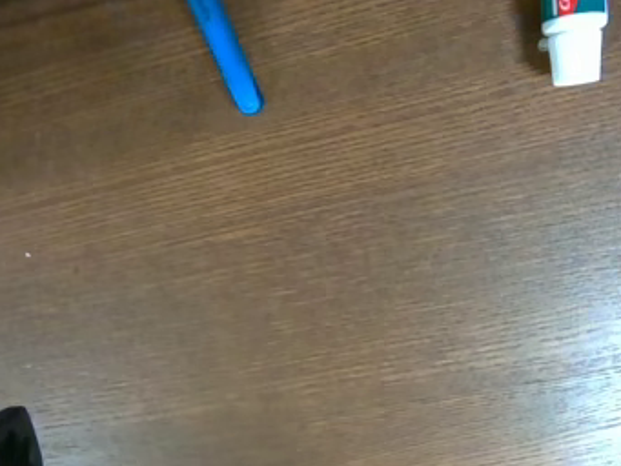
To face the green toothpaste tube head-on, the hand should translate eight centimetres right and six centimetres up.
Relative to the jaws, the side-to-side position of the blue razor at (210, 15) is four centimetres left.
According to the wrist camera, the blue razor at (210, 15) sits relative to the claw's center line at five centimetres up.
